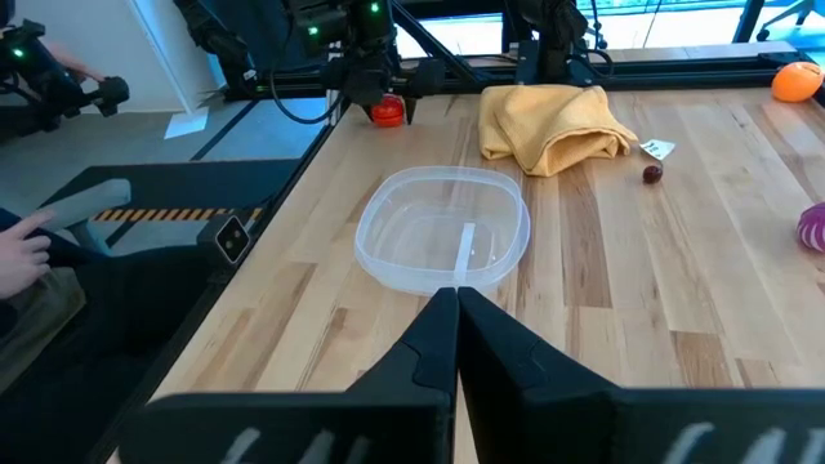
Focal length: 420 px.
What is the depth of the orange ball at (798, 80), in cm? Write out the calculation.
Real size ≈ 5.5 cm
Edges: (798, 62), (798, 101)
Apparent size = 101 − 62 = 39 px
Depth = focal length × real size ÷ apparent size = 420 × 5.5 ÷ 39 = 59.2 cm
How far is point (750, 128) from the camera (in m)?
0.586
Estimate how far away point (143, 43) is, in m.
2.559
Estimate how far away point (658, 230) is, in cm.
46.2
